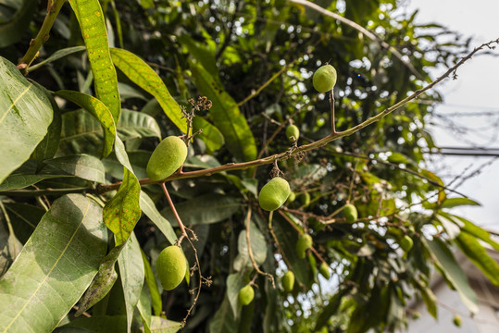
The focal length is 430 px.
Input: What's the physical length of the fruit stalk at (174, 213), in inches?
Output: 1.8 inches
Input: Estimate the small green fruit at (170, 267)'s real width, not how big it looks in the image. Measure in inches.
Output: 0.9 inches
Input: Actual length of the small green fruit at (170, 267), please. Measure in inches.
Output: 1.3 inches
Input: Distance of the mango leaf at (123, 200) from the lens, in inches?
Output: 12.8 inches
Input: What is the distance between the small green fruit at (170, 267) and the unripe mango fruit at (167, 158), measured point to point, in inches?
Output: 3.3 inches
